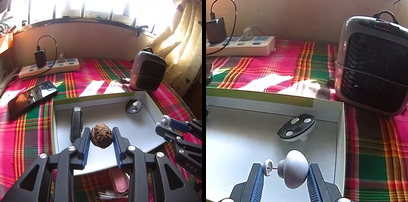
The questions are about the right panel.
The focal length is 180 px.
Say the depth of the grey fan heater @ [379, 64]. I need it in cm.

19.0 centimeters.

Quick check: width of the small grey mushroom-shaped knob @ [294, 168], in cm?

Somewhere near 2.0 centimeters.

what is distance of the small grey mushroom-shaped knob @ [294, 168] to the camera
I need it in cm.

Roughly 11.0 centimeters.

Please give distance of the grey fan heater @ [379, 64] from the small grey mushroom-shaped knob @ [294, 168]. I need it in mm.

That's roughly 171 millimeters.

